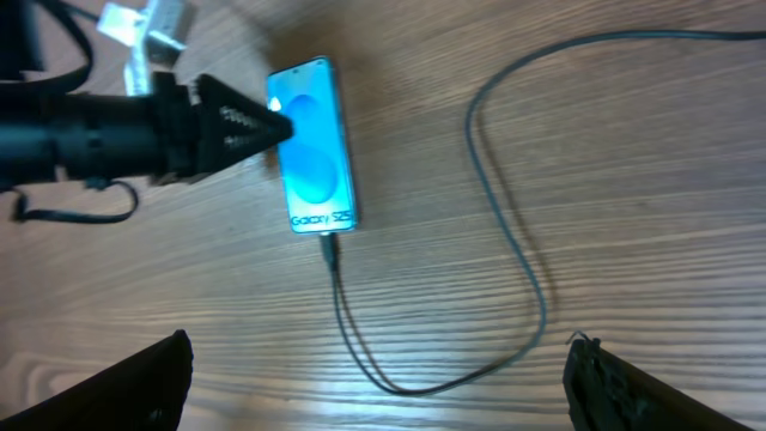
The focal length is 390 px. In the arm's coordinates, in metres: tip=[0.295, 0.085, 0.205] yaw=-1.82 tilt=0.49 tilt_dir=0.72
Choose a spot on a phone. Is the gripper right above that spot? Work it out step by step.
Phone: pixel (315, 165)
Where the gripper would land: (496, 219)
Gap right in the picture ~ -0.154 m
Gap up in the picture ~ 0.037 m
Picture right, in the arm's axes = (cos(yaw), sin(yaw)) = (cos(-1.82), sin(-1.82)) = (-0.247, -0.969)
Picture up, in the arm's axes = (-sin(yaw), cos(yaw)) = (0.969, -0.247)
Move = gap right * picture right + gap up * picture up = -0.154 * (-0.247, -0.969) + 0.037 * (0.969, -0.247) = (0.074, 0.140) m
New position = tip + move = (0.295, 0.085) + (0.074, 0.140) = (0.369, 0.225) m
Length of the move = sqrt(0.074**2 + 0.140**2) = 0.158 m
Lined up (within 0.02 m)? 0.158 >= 0.02, so no
